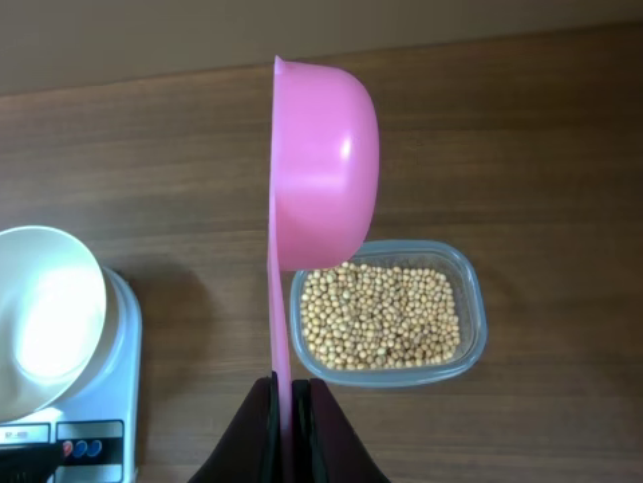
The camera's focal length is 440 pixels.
the white bowl at x=8, y=322 range from camera (mm)	404
pixel x=240, y=89 depth beyond pixel x=622, y=446 (mm)	154
the small white scale at x=125, y=336 depth value (mm)	412
pixel x=239, y=352 depth (mm)	431
pixel x=343, y=321 observed depth (mm)	376
